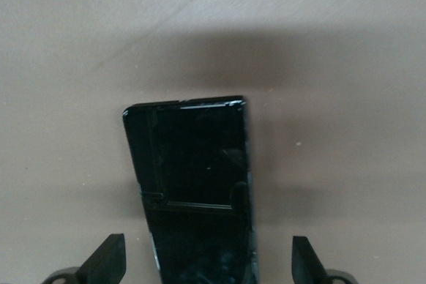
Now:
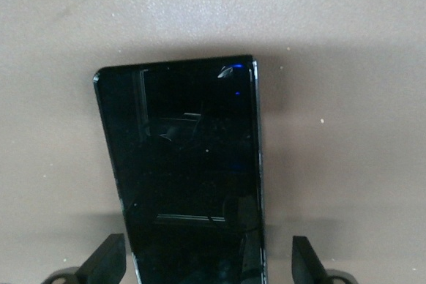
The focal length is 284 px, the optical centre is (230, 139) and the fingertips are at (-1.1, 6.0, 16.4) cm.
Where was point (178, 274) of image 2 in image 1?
[188, 260]
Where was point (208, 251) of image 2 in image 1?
[212, 240]
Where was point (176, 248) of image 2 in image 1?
[186, 237]
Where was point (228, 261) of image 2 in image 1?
[228, 250]
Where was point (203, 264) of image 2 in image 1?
[207, 251]
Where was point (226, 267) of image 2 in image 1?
[226, 254]
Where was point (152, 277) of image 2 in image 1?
[167, 261]
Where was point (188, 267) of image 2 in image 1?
[195, 254]
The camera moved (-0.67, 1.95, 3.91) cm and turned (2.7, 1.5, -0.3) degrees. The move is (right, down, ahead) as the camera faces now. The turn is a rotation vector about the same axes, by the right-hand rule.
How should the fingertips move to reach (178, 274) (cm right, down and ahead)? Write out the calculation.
In image 1: (188, 260)
Lens distortion: small
Without the rotation = (188, 260) rotated by (-2.7, -1.5, 0.3) degrees = (179, 276)
Disparity in y = 276 - 274 = 2 px, too small to triangulate
Depth ≈ 15.3 cm
Right of the camera = (x - centre x) * depth / focal length = (178 - 230) * 15.3 / 284 = -2.8 cm
Down from the camera = (y - centre y) * depth / focal length = (274 - 139) * 15.3 / 284 = 7.3 cm
From the fingertips = (right, down, depth) - fingertips = (-2.8, 7.3, 15.3) - (-1.1, 6.0, 16.4) = (-1.7, 1.3, -1.1) cm
Between the fingers? maybe
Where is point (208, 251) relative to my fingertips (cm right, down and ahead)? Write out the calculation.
In image 1: (212, 240)
Lens distortion: small
Without the rotation = (212, 240) rotated by (-2.7, -1.5, 0.3) degrees = (204, 255)
Disparity in x = 204 - 208 = -4 px, too small to triangulate
Depth ≈ 14.7 cm
Right of the camera = (x - centre x) * depth / focal length = (208 - 230) * 14.7 / 284 = -1.1 cm
Down from the camera = (y - centre y) * depth / focal length = (251 - 139) * 14.7 / 284 = 5.8 cm
From the fingertips = (right, down, depth) - fingertips = (-1.1, 5.8, 14.7) - (-1.1, 6.0, 16.4) = (0.0, -0.2, -1.7) cm
Between the fingers? yes
